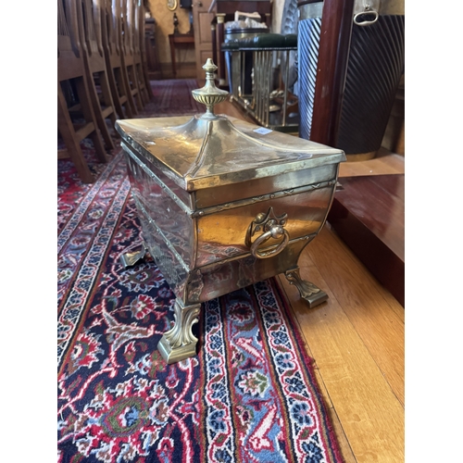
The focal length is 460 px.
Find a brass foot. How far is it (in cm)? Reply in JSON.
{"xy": [181, 334], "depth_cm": 78.6}
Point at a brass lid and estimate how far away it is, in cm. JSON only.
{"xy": [219, 144], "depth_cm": 72.0}
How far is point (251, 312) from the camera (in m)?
0.889
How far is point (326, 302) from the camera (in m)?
0.921
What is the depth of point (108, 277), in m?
1.003
